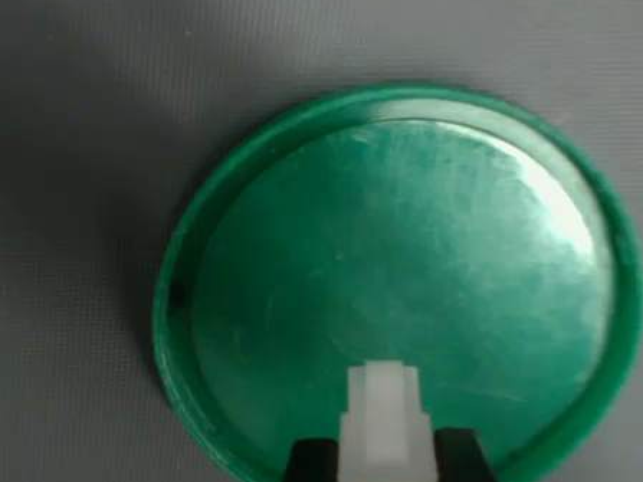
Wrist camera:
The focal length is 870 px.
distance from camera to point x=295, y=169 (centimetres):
14.4
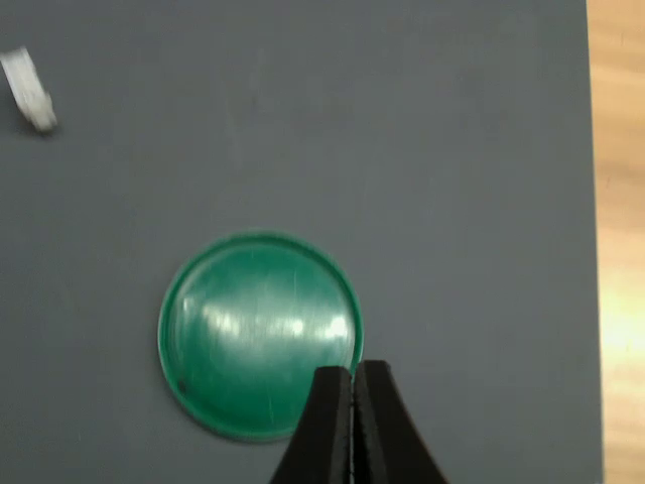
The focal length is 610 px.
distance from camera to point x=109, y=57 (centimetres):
30.3
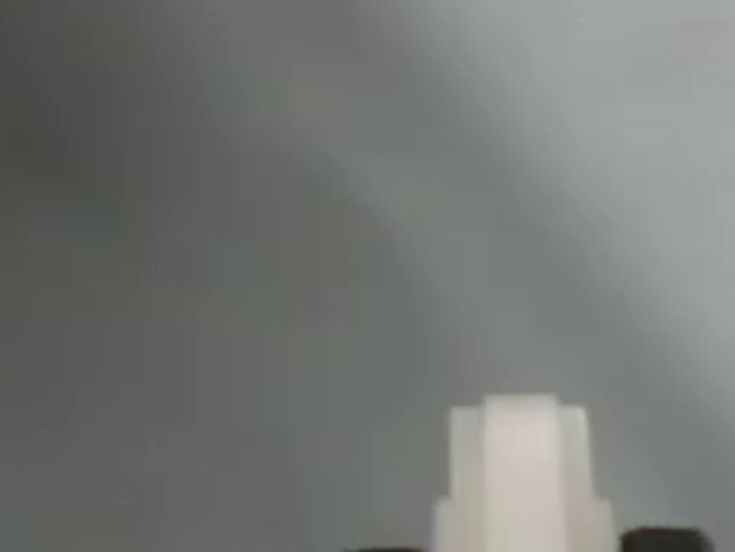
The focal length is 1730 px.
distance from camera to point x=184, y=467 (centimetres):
19.5
